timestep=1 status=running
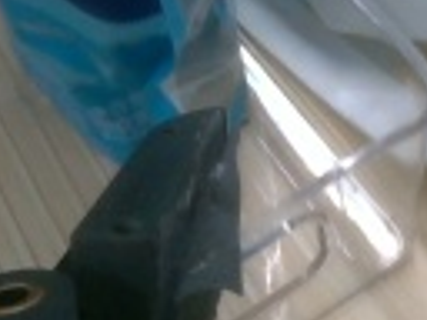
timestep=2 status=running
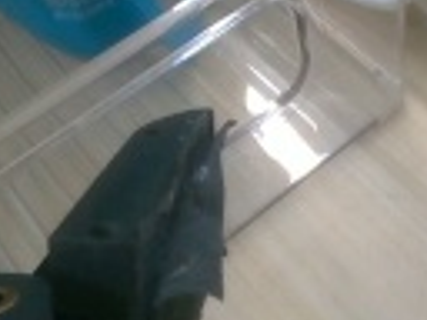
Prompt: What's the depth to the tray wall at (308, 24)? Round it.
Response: about 0.22 metres

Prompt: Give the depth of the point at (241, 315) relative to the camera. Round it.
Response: about 0.18 metres

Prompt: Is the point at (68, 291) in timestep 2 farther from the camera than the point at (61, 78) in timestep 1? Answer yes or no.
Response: no

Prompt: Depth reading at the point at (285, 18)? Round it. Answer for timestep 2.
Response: about 0.22 metres

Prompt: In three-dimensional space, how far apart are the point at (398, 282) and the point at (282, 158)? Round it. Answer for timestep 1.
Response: about 0.06 metres

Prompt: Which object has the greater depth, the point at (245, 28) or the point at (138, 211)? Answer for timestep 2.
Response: the point at (245, 28)

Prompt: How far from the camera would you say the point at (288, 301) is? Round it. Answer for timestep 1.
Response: about 0.22 metres

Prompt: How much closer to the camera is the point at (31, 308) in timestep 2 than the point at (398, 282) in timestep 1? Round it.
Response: 0.15 metres

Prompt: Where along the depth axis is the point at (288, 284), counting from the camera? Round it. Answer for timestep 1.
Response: about 0.22 metres

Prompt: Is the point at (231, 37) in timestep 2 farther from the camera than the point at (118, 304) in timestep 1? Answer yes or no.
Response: yes

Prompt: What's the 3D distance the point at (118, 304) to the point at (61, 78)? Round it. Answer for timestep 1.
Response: about 0.14 metres

